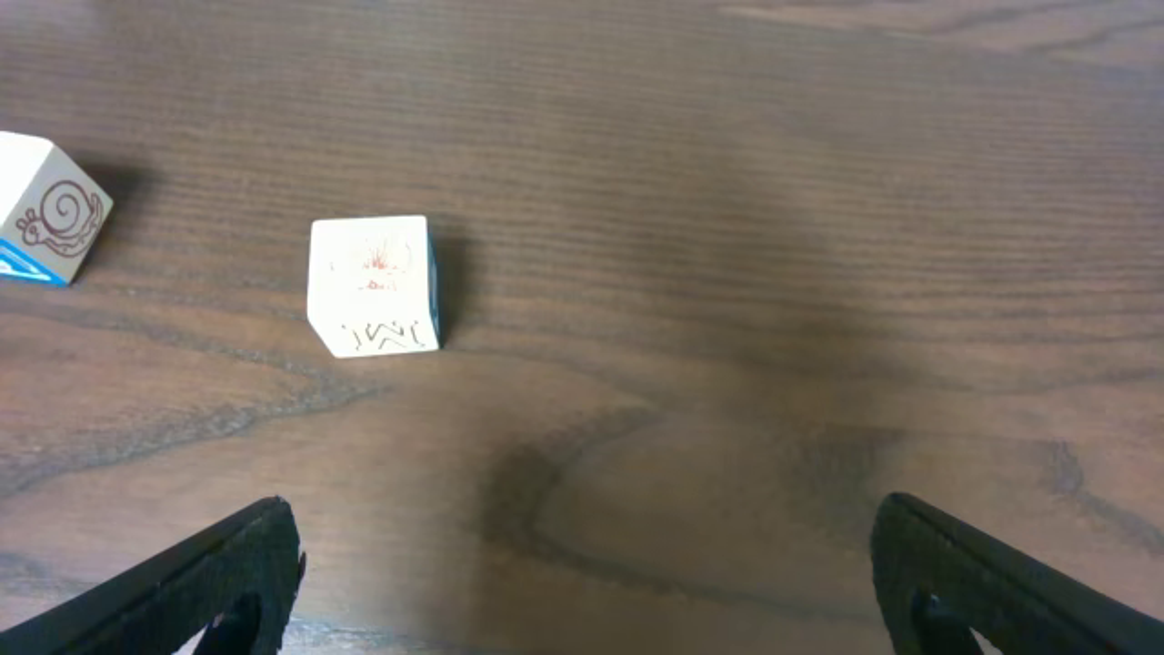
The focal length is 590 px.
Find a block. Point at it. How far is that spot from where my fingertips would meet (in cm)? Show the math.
Where the fingertips would meet: at (575, 541), depth ≈ 9.5 cm
Block: at (55, 202), depth ≈ 16.0 cm
Ahead = object depth - fingertip depth = 16.0 - 9.5 = 6.5 cm
Right of the fingertips ≈ -14.2 cm
Down from the fingertips ≈ -6.8 cm
Distance = √(ahead² + right² + down²) = √(6.5² + (-14.2)² + (-6.8)²) = 17.0 cm
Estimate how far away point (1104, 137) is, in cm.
24.4
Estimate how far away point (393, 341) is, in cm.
16.5
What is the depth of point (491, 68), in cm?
22.4
